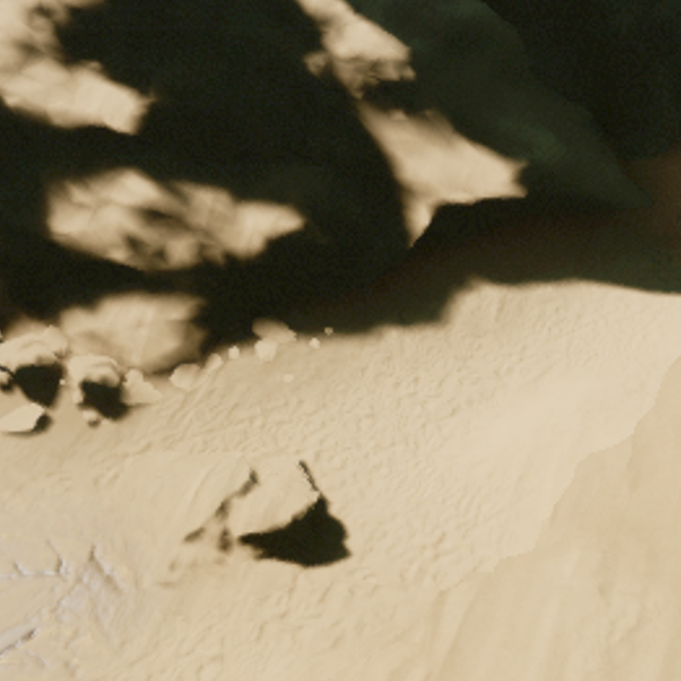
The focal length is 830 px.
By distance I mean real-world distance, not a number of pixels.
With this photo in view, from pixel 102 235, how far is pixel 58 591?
8.96m

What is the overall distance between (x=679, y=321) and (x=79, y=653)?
699 inches

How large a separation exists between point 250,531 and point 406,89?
1479 centimetres

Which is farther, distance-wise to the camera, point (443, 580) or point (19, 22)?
point (19, 22)

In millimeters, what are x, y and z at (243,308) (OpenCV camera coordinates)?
(-2526, -936, 23883)

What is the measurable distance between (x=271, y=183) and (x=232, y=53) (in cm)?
388

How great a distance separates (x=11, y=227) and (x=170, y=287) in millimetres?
4051

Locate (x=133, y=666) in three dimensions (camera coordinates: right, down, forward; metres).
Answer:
(-3.71, 6.10, 16.53)

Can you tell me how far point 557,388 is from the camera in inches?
864

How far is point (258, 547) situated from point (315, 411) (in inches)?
192

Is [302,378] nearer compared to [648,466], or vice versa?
[648,466]

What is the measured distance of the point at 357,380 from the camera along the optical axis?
23032 mm

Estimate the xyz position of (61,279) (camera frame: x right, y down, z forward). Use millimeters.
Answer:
(-7003, -1617, 22849)

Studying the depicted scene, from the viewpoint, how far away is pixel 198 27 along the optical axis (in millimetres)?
23748

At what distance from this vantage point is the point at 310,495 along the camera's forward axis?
1842cm

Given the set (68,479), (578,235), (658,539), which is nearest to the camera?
(658,539)

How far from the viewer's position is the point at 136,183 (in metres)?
22.8

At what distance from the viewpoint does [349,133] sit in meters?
25.2

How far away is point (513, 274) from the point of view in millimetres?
26117

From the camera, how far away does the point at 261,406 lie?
22.0 metres

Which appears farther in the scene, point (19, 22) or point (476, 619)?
point (19, 22)

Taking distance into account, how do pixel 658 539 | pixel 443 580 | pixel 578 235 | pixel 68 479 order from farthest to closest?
pixel 578 235, pixel 68 479, pixel 443 580, pixel 658 539

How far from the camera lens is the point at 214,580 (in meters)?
17.7
